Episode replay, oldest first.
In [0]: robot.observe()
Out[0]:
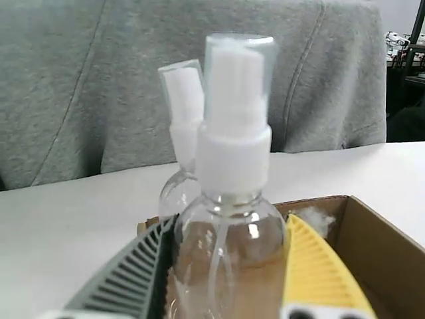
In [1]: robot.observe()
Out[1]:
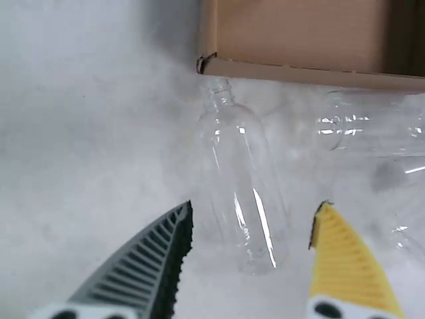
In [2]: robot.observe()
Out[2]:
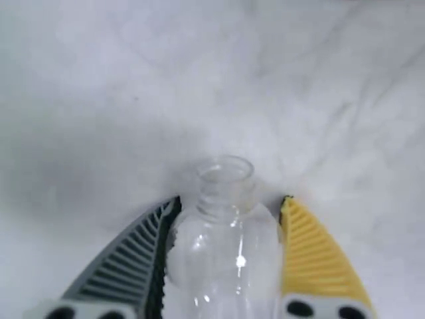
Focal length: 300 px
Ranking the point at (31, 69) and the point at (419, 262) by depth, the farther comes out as the point at (419, 262).
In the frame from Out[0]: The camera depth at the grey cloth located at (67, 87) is 32 cm.
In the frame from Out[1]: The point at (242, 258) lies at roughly 21 cm from the camera.
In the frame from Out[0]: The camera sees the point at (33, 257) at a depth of 25 cm.
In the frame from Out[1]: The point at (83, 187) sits 19 cm from the camera.
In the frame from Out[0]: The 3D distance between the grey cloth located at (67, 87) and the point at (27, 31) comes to 6 cm.
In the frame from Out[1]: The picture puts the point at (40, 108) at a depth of 18 cm.
